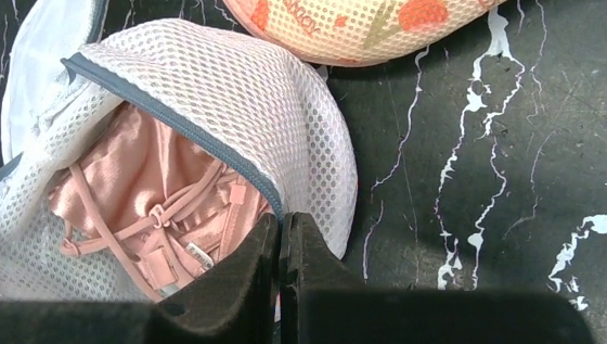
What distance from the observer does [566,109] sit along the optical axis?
21.6 cm

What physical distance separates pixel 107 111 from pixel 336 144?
0.10m

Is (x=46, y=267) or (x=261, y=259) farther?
(x=46, y=267)

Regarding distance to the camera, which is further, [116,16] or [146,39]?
[116,16]

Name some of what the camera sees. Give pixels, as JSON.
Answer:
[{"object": "band", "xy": [173, 115]}]

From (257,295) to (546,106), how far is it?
186 millimetres

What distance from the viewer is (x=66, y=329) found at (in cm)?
3.2

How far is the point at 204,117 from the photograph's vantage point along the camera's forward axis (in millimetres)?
158

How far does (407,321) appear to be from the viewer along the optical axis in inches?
1.35

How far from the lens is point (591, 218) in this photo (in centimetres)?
21.3

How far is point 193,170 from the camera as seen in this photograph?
9.26 inches

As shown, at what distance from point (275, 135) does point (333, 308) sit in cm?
13.4

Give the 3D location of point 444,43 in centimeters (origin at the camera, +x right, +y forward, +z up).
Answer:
(7.2, 23.7, 6.5)

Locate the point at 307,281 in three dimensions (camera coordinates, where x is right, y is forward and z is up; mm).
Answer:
(1, 89, -21)

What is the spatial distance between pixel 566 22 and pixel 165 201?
20.9cm

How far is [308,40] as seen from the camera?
0.22 m

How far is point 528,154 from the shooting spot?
22.3 centimetres

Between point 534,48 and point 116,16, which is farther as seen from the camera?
point 116,16
